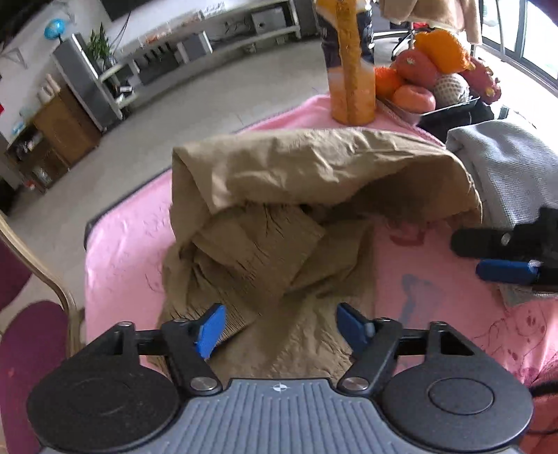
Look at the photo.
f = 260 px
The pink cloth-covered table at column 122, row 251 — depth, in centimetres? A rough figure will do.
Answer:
approx. 38 centimetres
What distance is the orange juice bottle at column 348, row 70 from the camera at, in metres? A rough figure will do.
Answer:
approx. 0.30 metres
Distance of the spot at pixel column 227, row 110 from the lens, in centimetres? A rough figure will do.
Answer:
approx. 124 centimetres
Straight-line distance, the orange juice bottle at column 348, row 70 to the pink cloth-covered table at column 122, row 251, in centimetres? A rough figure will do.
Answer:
approx. 45 centimetres
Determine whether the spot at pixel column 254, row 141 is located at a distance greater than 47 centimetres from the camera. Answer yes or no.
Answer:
no
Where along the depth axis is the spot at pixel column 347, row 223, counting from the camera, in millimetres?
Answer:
approx. 276 millimetres
